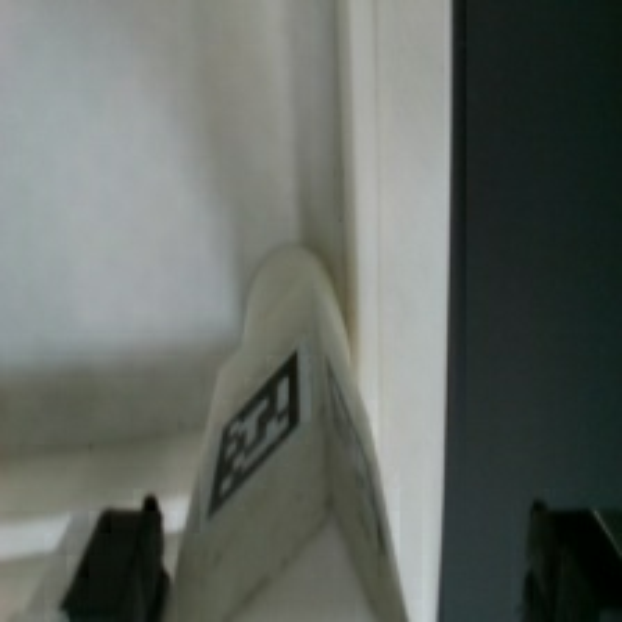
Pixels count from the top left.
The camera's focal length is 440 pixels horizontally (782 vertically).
Q: Say which is more distant from the camera: the spot at 290,317 or the spot at 176,276.
[A] the spot at 176,276 [B] the spot at 290,317
A: [A] the spot at 176,276
Q: Say which is more distant from the camera: the spot at 509,520 or the spot at 112,37.
[A] the spot at 509,520 [B] the spot at 112,37
A: [A] the spot at 509,520
Q: Tell me how far into the scene the spot at 581,367 sits, measured from the camera.
[A] 6.8 inches [B] 4.4 inches [C] 10.7 inches
A: [A] 6.8 inches
Q: What's the straight distance from the spot at 601,379 over to the spot at 176,276?
[A] 0.9 inches [B] 3.4 inches [C] 6.5 inches [D] 1.7 inches
A: [C] 6.5 inches
